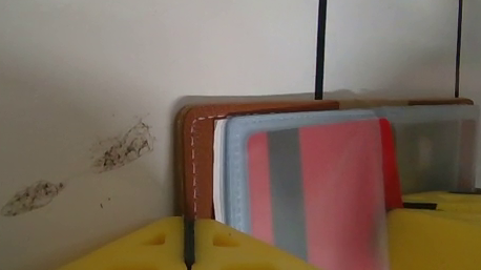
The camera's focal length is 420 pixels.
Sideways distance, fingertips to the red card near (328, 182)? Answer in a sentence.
Measured left/right from the fingertips, the red card near (328, 182) sits 3.7 centimeters to the right.

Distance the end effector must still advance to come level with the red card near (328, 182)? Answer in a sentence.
The red card near (328, 182) lies ahead of the gripper tips, along the gripper axis, by 2.1 centimeters.

